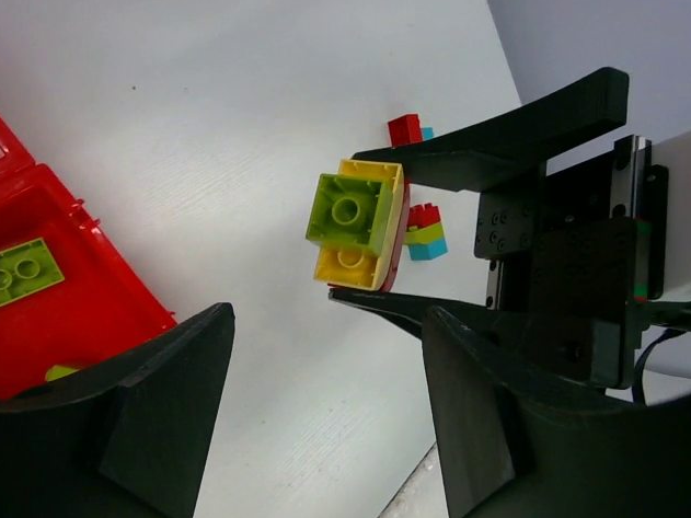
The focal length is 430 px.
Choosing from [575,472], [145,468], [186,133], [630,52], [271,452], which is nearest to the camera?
[575,472]

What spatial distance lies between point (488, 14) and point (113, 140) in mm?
548

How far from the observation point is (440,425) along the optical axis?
0.12m

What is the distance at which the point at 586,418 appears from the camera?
1.89 inches

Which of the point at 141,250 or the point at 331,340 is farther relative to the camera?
the point at 331,340

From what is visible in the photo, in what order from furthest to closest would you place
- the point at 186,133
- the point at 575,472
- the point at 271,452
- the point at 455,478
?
1. the point at 271,452
2. the point at 186,133
3. the point at 455,478
4. the point at 575,472

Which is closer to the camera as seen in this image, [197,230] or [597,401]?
[597,401]

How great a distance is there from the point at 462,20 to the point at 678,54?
0.28m

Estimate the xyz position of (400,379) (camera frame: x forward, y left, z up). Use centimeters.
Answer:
(50.0, -6.4, -14.1)

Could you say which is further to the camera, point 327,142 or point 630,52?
point 630,52

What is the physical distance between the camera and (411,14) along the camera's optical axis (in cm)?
52.0

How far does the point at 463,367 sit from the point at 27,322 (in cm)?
31.1

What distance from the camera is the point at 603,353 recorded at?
0.14 metres

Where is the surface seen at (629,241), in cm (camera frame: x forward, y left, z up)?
(14.8, -9.8, 0.6)

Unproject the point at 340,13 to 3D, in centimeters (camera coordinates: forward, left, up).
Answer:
(45.6, 0.6, 26.1)

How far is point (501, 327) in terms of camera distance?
168mm

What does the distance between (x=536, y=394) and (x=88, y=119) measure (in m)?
0.35

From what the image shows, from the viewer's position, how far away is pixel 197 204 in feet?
1.19

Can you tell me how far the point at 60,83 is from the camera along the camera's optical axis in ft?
1.00

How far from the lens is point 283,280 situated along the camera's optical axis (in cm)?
41.1

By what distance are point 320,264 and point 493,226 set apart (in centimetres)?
9.5

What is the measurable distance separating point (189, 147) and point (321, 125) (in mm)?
140

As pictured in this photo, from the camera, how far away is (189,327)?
117 millimetres
